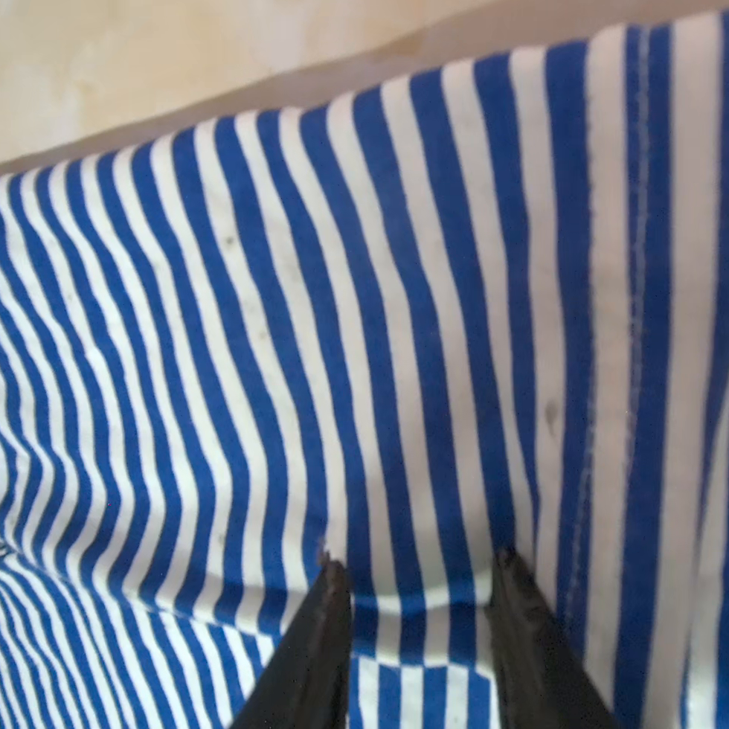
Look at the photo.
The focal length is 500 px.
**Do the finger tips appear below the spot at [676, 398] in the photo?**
Yes.

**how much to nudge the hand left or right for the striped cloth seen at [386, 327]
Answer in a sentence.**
My estimate is 0.008 m to the left.

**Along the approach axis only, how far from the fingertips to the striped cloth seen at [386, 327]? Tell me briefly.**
0.018 m along the approach axis.

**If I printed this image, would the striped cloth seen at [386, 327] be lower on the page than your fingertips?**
No.

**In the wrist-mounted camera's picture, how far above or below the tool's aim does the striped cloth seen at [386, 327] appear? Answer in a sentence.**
That's 0.044 m up, gripper frame.

